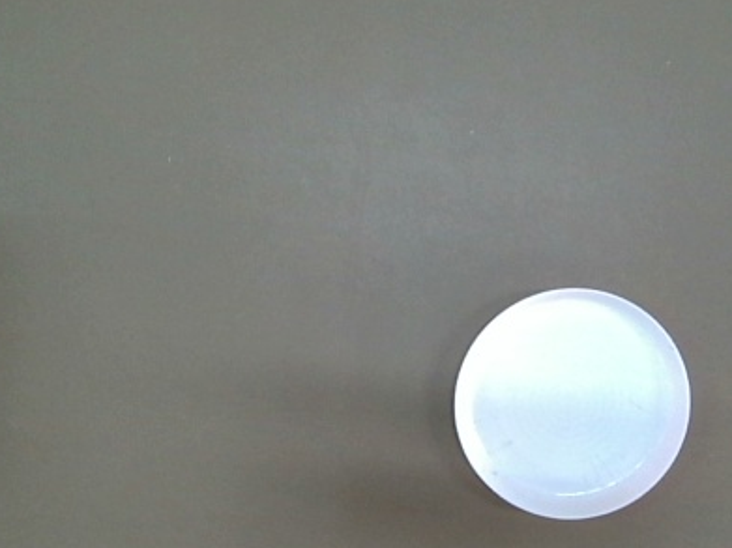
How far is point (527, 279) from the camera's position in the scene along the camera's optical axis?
0.574 metres

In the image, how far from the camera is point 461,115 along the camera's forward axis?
578 mm

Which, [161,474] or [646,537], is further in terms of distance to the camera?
[161,474]

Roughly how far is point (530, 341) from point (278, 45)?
306mm

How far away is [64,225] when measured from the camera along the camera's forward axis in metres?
0.617

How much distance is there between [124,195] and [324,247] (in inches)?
6.61

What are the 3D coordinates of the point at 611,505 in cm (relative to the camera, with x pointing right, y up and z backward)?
(19.6, -18.5, -55.0)

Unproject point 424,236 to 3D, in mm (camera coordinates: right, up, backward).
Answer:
(47, 29, -583)

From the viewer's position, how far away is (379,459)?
589mm

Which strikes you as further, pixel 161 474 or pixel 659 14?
pixel 161 474

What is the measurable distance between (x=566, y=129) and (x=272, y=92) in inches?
9.18

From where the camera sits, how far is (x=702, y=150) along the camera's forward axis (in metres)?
0.556

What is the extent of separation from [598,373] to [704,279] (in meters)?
0.113

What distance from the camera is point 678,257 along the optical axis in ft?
1.834

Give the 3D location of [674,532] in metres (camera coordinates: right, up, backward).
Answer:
(0.255, -0.213, -0.560)

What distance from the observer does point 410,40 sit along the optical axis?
582 millimetres

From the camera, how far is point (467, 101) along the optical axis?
578 millimetres

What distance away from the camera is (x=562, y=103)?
22.40 inches

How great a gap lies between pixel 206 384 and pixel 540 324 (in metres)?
0.277

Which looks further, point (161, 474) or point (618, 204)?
point (161, 474)

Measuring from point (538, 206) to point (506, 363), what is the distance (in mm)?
127
